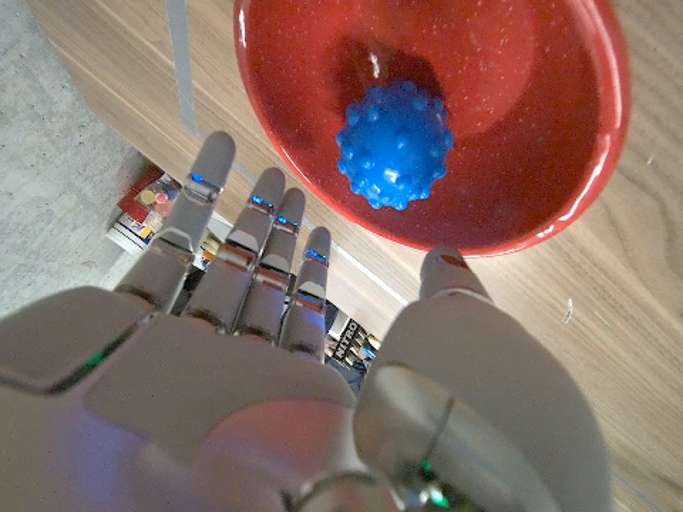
| deeper object, the red bowl at (289, 100) vs the spot at (569, 71) | the red bowl at (289, 100) |
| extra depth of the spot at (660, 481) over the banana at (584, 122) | not in the image |
